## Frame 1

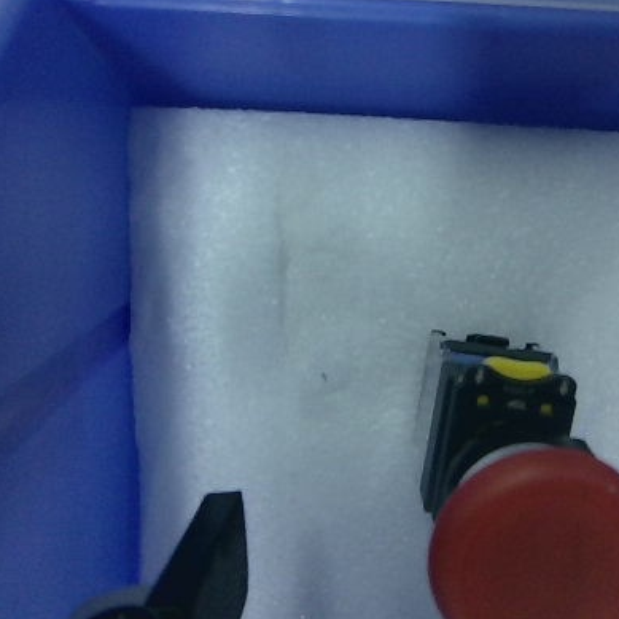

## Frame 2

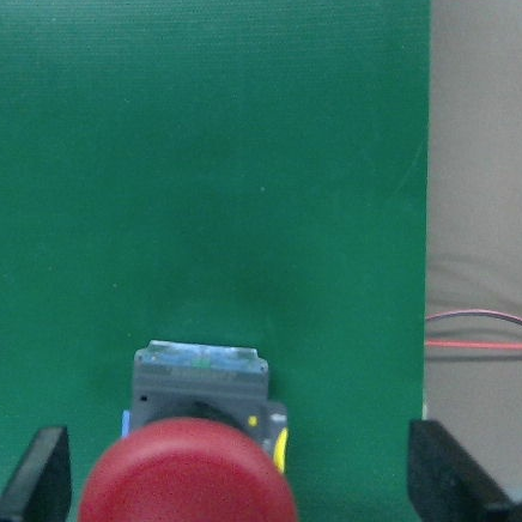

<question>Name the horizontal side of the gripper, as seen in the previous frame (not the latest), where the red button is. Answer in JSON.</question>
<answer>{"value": "right"}</answer>
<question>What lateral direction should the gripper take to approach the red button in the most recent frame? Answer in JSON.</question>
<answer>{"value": "left"}</answer>
